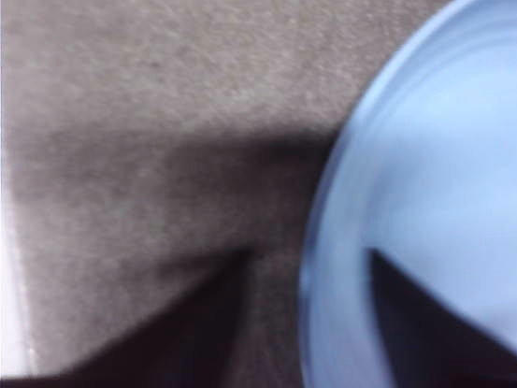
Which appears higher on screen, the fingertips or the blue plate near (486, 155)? the blue plate near (486, 155)
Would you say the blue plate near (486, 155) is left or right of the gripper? right
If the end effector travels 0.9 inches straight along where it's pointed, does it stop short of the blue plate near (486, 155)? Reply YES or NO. YES
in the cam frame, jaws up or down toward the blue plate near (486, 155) up
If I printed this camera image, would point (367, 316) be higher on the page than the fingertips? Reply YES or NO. NO
